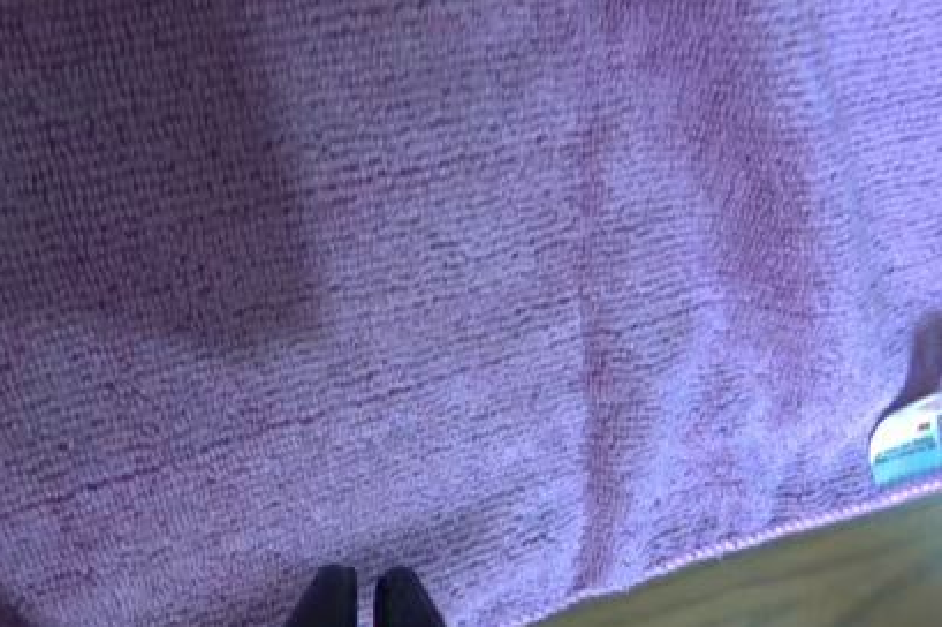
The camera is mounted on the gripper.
In the left-right direction, how far is the tag at x=910, y=455 from the fingers? I need it in cm. Digits only. Positive means right.
Answer: +13.9
Along the gripper's pointing direction, how far is the fingertip plane from the tag at x=910, y=455? I need it in cm. Digits only.
Answer: 8.4
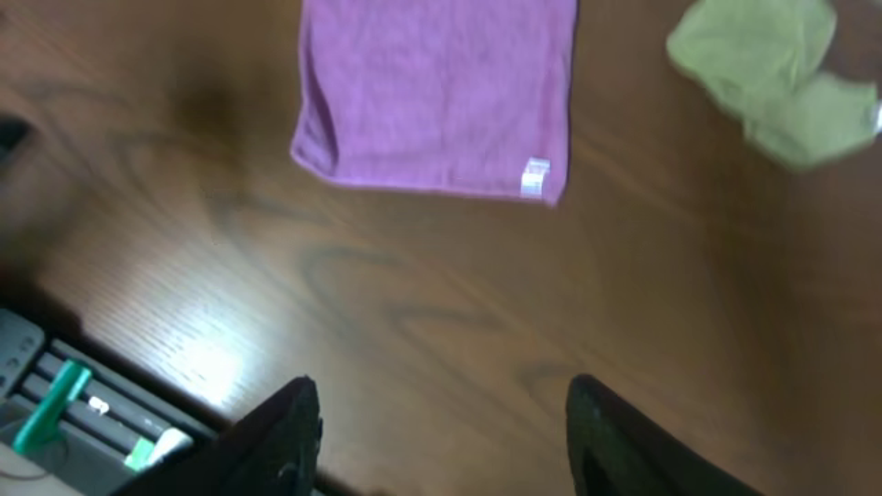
In the left-right direction, how far is the tag at x=538, y=167 from the fingers? I need it in cm. Digits only. Use signs: + is right.
Answer: +9.8
Along the gripper's pointing direction, how far is the fingertip plane from the tag at x=538, y=167? I need it in cm. Digits only.
Answer: 36.5
